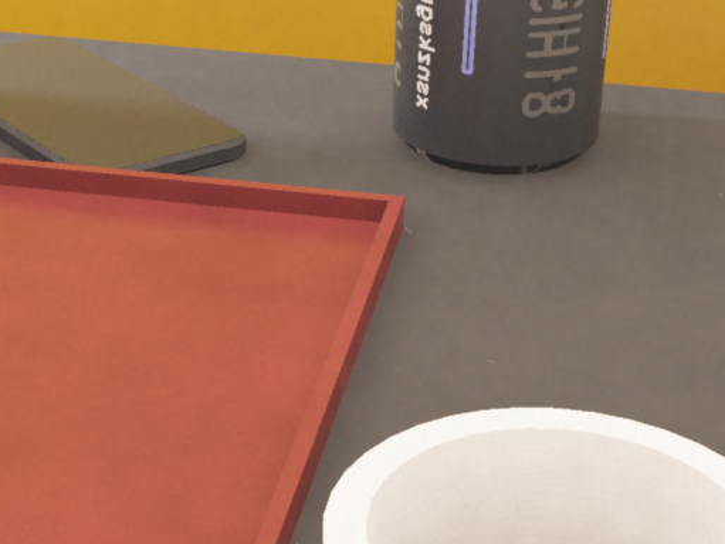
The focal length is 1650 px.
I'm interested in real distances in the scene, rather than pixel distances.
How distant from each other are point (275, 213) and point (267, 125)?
0.09 m

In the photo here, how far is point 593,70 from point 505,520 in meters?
0.27

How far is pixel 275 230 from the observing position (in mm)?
541

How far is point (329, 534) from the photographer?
1.024 feet

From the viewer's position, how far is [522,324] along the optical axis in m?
0.49

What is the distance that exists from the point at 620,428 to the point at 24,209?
0.874 feet

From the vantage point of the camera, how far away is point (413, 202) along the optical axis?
1.878ft

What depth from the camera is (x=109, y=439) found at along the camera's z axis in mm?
424

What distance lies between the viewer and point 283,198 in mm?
551

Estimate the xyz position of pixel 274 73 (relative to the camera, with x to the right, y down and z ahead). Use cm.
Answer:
(-3.7, -8.3, 68.8)

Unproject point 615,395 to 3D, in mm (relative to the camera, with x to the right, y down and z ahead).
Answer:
(70, 34, 457)

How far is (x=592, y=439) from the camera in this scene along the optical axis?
1.144ft

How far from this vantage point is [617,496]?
1.155 feet

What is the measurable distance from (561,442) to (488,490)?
19 mm

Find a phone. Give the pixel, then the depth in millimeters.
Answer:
(77, 108), 621 millimeters
